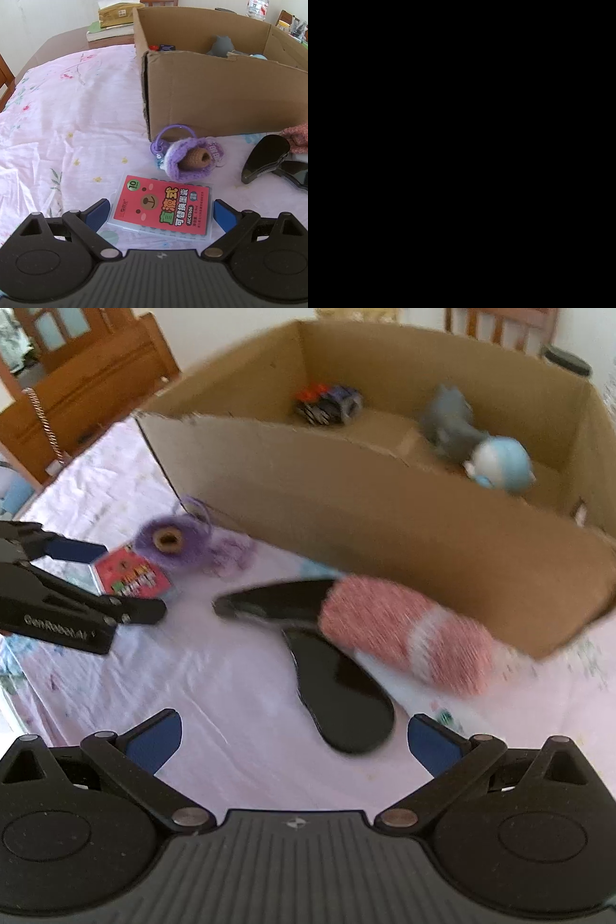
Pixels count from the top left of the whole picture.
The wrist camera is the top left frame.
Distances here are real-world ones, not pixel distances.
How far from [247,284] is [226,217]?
0.074 m

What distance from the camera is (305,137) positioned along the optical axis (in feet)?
0.460

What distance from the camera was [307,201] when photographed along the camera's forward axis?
0.148 m

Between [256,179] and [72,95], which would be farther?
[72,95]

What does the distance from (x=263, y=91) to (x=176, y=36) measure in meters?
0.216

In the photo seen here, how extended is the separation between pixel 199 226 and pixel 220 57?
128 mm

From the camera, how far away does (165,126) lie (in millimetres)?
168

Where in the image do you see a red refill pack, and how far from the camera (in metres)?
[164, 205], 0.139 metres

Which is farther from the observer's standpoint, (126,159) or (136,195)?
(126,159)

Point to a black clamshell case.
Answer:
[278,161]

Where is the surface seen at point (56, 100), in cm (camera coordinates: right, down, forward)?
(-15.5, -8.5, 23.9)

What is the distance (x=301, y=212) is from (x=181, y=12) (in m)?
0.345

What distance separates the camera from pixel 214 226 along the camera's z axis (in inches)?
5.50

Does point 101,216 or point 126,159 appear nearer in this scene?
point 101,216

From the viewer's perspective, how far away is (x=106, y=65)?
28.5 centimetres

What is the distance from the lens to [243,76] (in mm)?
120

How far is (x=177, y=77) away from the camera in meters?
0.121

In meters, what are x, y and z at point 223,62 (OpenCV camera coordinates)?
(0.049, -0.067, 0.109)

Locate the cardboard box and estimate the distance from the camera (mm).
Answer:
(234, 95), 139 mm

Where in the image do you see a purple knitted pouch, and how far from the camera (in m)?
[187, 160], 0.145 m

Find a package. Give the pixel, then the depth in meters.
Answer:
(112,24), 0.380 meters

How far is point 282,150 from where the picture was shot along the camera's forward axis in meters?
0.160
